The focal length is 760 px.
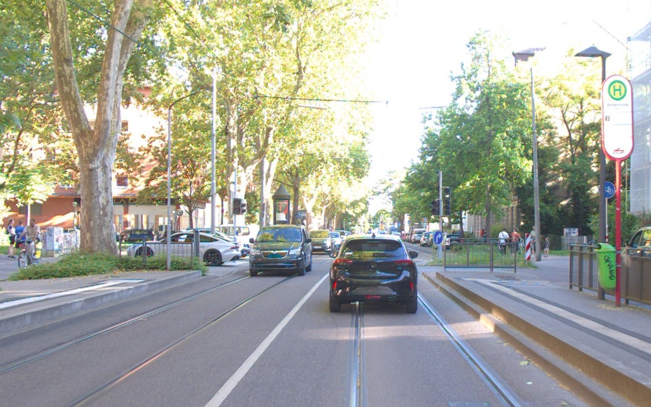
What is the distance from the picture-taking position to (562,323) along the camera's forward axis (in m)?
9.70

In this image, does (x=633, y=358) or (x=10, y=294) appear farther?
(x=10, y=294)

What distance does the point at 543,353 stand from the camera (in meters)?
8.56

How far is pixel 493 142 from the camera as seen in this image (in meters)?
48.1

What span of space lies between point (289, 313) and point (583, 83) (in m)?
52.3

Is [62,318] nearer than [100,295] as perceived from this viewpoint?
Yes

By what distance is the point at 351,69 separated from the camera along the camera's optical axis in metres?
47.3

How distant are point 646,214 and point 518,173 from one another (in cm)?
2308

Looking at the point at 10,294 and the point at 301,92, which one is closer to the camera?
the point at 10,294

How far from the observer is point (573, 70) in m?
56.3

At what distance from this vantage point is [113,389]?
296 inches

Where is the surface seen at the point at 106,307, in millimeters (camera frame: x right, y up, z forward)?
(-3964, -1805, 14136)

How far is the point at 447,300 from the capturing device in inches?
652

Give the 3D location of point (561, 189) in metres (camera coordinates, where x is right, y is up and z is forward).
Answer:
(20.54, 1.24, 65.39)

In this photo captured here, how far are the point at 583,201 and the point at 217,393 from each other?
57547mm

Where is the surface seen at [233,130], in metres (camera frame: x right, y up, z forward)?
(-5.65, 4.29, 47.64)

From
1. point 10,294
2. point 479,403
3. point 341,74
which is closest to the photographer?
point 479,403

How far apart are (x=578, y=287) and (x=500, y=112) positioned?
33210 millimetres

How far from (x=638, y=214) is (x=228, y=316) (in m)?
26.3

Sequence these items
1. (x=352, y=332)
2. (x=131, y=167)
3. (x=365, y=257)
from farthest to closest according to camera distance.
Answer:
(x=131, y=167) → (x=365, y=257) → (x=352, y=332)

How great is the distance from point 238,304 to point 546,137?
49884 mm

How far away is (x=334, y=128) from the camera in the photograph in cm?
4511

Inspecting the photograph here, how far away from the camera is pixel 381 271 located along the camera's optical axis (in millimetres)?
13864
